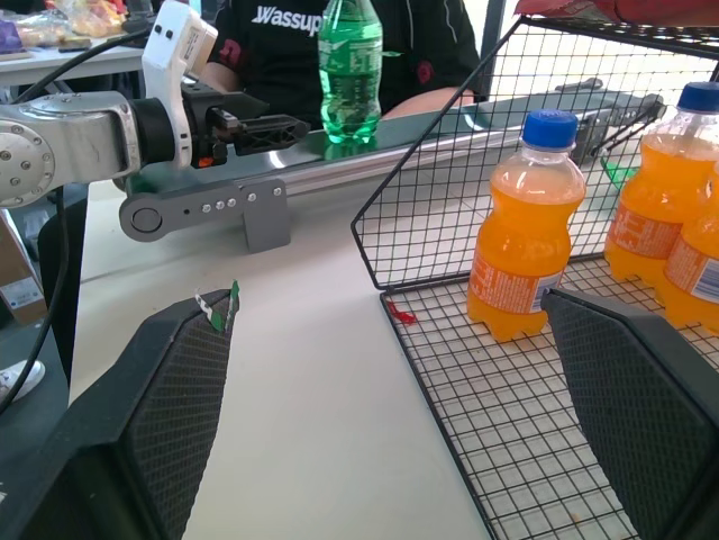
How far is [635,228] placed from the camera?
35.1 centimetres

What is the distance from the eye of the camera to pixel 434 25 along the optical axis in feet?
2.651

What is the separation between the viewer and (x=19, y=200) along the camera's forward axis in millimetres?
286

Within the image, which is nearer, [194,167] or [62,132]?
[62,132]

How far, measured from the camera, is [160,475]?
0.205 ft

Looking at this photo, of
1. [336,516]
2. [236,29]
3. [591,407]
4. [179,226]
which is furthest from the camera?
[236,29]

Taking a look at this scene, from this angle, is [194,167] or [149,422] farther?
[194,167]

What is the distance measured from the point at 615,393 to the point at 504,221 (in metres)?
0.219

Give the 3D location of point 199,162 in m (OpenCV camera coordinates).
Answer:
(-0.130, -0.090, 0.367)

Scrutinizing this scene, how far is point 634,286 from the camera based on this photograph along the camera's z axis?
1.207 feet

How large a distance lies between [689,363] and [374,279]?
0.306 metres

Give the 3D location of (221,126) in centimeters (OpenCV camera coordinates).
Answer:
(-10.5, -11.2, 34.5)

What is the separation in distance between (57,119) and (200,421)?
0.295 metres

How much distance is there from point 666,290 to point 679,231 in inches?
1.81

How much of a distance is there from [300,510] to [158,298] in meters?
0.219

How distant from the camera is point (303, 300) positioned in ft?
1.205

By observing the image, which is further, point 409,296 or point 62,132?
point 409,296

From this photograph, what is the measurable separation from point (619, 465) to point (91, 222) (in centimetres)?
52.1

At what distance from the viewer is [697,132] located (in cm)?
30.8

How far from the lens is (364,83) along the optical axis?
1.466 feet

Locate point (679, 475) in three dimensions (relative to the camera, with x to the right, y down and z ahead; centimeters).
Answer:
(4.5, 2.9, 6.1)

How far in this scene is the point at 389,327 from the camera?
34.1 centimetres

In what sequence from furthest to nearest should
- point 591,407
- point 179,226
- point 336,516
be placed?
point 179,226 > point 336,516 > point 591,407
